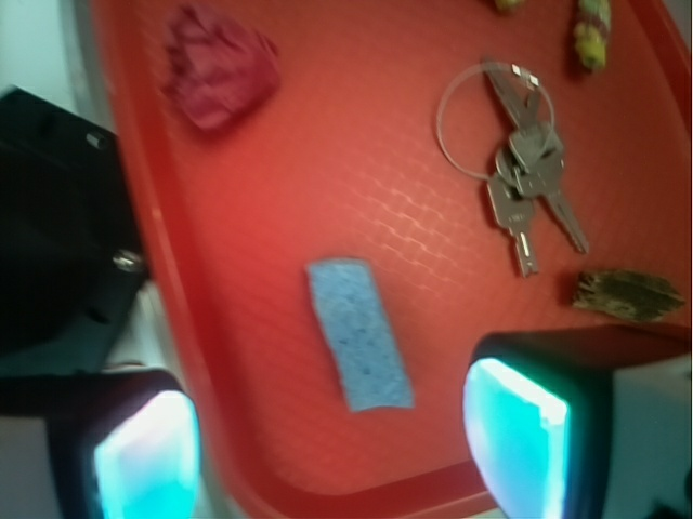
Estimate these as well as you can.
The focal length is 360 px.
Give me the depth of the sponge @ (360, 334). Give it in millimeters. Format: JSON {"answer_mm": 150}
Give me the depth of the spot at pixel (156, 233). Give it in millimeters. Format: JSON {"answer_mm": 161}
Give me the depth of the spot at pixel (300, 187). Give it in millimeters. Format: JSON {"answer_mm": 170}
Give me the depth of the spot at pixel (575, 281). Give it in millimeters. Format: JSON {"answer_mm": 169}
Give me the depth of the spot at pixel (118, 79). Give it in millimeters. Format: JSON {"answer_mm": 162}
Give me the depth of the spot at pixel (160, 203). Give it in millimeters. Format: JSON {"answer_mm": 164}
